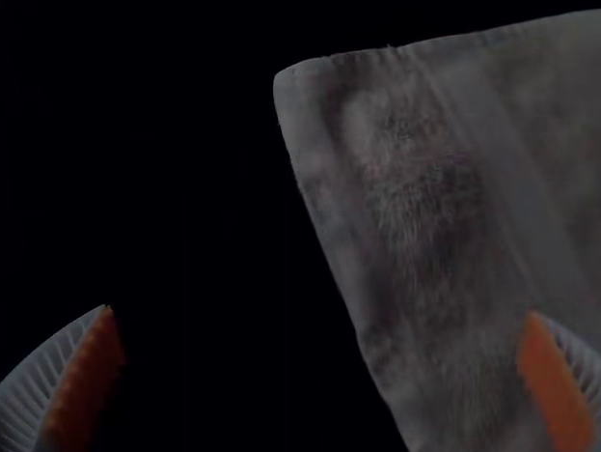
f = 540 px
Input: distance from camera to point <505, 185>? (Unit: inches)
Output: 7.4
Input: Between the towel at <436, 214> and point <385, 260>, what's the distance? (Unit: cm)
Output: 2.5
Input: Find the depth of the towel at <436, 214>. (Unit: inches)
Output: 7.1
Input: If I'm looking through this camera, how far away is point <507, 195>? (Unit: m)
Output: 0.186
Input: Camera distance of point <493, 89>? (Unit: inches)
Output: 8.0
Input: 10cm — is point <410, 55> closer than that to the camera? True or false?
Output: false
